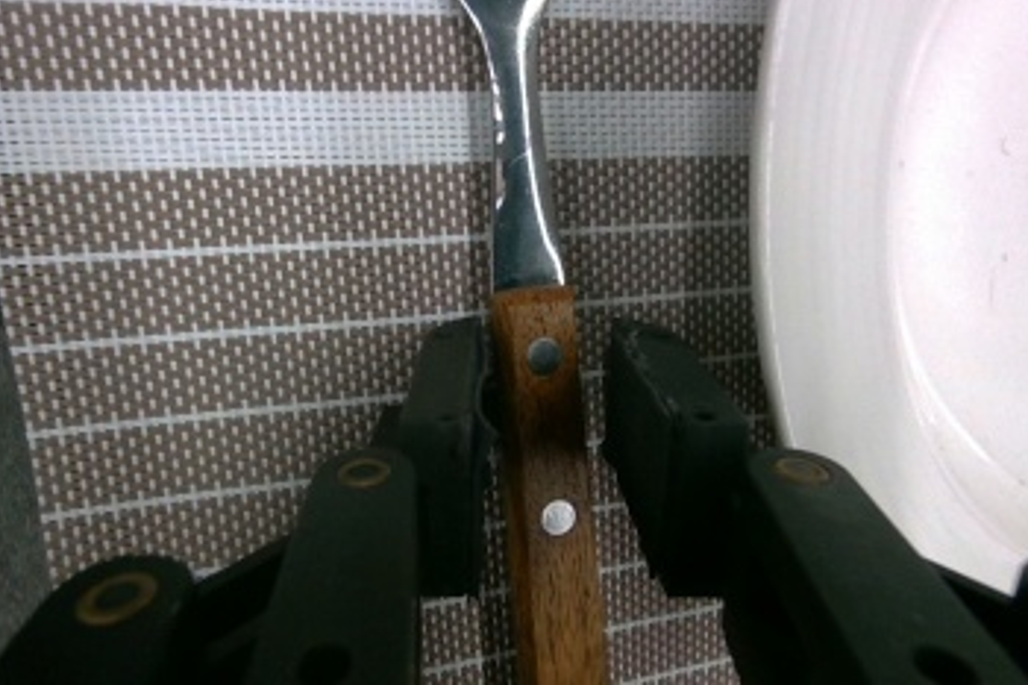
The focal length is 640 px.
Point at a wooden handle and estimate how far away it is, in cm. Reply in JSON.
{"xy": [559, 610], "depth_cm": 9.1}
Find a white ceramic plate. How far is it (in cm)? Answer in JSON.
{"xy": [935, 145], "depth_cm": 11.8}
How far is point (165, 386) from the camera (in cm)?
9.7
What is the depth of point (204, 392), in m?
0.10
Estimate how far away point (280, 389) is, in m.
0.10
